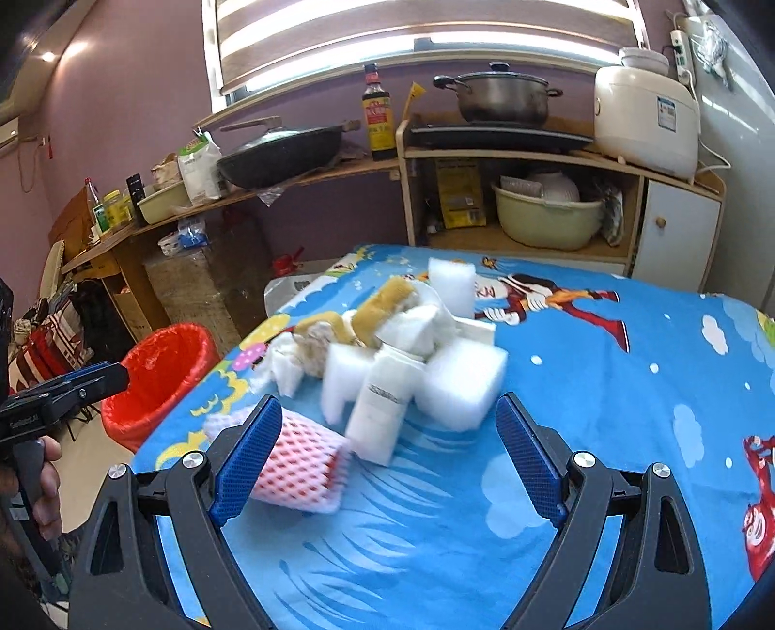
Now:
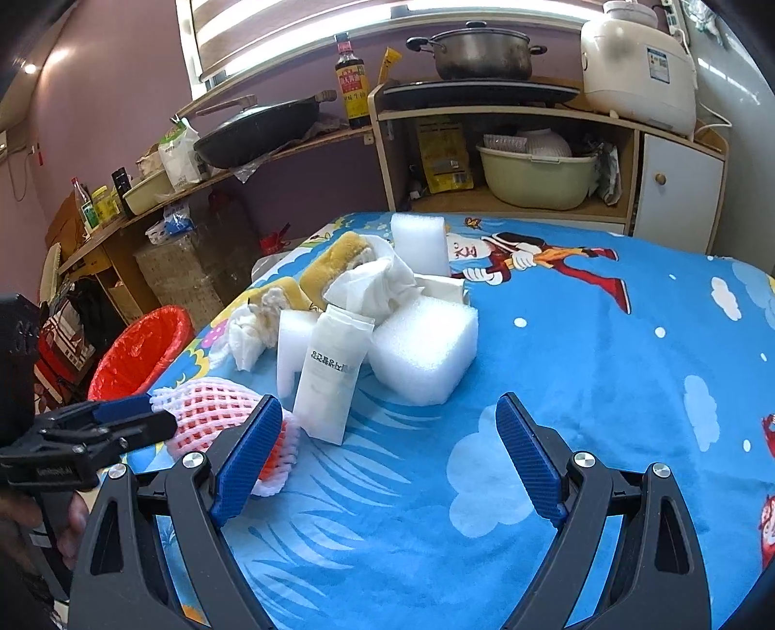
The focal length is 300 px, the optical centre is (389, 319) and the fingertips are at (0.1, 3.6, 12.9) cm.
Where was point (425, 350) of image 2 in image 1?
[464, 385]
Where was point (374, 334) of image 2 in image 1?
[424, 371]
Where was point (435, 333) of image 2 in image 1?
[472, 370]
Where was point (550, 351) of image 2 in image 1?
[562, 385]
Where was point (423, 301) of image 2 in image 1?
[461, 342]
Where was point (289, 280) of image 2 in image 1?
[335, 315]
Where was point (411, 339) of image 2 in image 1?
[453, 376]
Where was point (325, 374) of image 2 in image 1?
[382, 405]
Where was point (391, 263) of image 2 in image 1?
[438, 310]
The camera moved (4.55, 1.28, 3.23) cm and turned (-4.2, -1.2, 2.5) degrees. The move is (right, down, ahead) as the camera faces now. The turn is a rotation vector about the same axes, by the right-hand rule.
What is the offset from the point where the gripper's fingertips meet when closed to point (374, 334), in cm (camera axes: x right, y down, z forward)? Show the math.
In image 1: (424, 371)
Lens distortion: small
With the camera's turn undone = (424, 371) rotated by (4.2, 1.2, -2.5) degrees = (432, 347)
Parallax in x = 432 - 374 = 58 px
Pixels from centre = 432 - 389 = 43 px
Depth = (focal length * move right - pixels from centre * move ahead) / parallax = (300 * 4.55 - 43 * 3.23) / 58 = (1365 - 138.89) / 58 = 1226.11 / 58 = 21.1 cm
Right of the camera = (x - centre x) * depth / focal length = (374 - 389) * 21.1 / 300 = -1.1 cm
Down from the camera = (y - centre y) * depth / focal length = (334 - 319) * 21.1 / 300 = 1.1 cm
From the fingertips = (right, down, depth) - fingertips = (-1.1, 1.1, 21.1) - (0.1, 3.6, 12.9) = (-1.2, -2.5, 8.2) cm
Would the fingertips close on that exact spot? no
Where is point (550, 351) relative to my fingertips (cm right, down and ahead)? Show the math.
In image 1: (562, 385)
Lens distortion: too large to triangulate
Depth ≈ 23.7 cm
Right of the camera ≈ 14.2 cm
Down from the camera ≈ 2.8 cm
From the fingertips = (right, down, depth) - fingertips = (14.2, 2.8, 23.7) - (0.1, 3.6, 12.9) = (14.1, -0.8, 10.8) cm
Would the fingertips close on that exact spot? no
